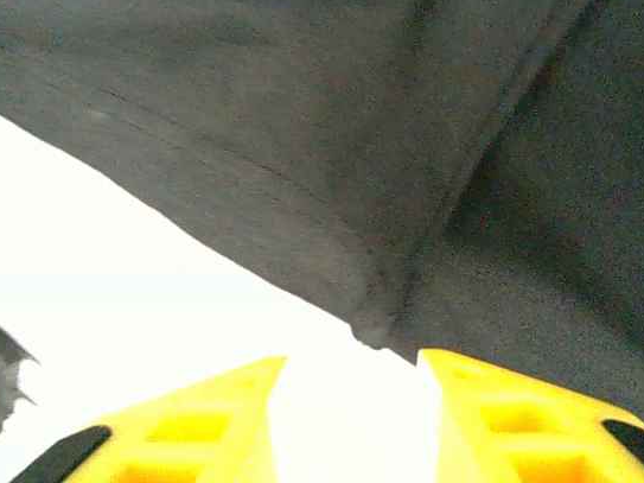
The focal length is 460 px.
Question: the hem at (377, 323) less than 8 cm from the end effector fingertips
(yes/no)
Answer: Yes.

